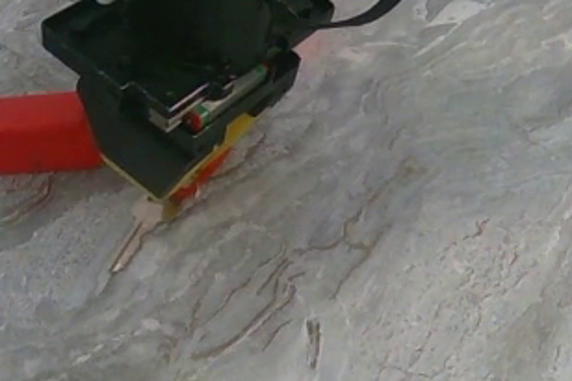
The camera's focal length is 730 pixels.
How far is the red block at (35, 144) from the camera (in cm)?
37.5
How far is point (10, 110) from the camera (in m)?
0.372
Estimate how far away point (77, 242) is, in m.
0.349
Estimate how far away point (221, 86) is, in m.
0.262
